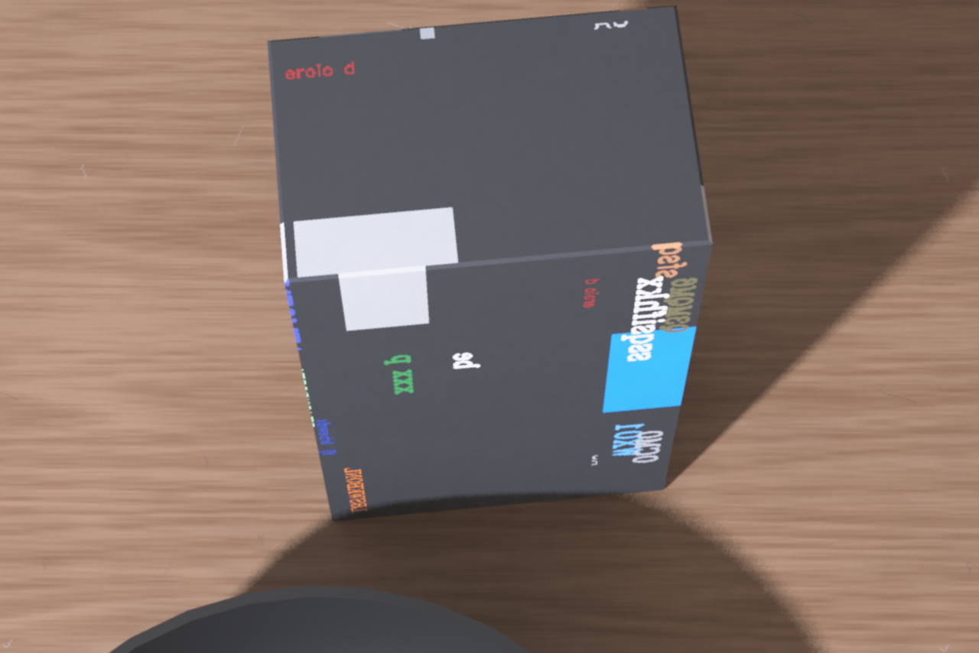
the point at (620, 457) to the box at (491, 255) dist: 13.9cm
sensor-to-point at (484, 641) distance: 60.4cm
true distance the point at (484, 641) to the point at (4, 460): 16.1cm
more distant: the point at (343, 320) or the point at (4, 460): the point at (4, 460)
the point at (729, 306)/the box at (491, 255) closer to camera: the box at (491, 255)
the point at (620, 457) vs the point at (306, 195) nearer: the point at (306, 195)
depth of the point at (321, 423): 59.6cm
